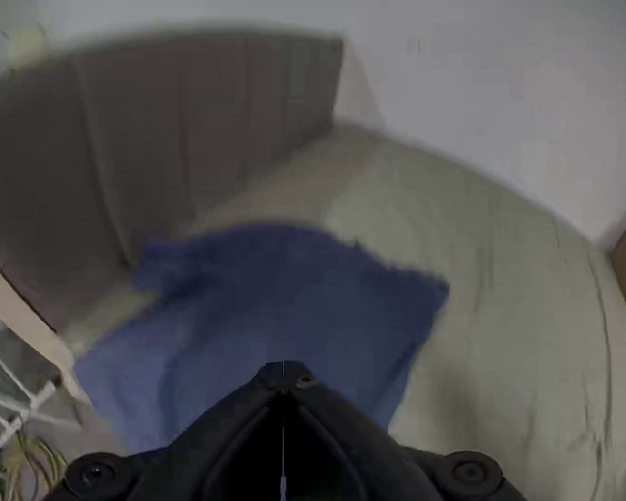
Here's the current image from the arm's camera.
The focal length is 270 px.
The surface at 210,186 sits 50.9 centimetres from the camera.
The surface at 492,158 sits 91.2 centimetres from the camera.
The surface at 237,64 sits 40.7 centimetres from the camera.
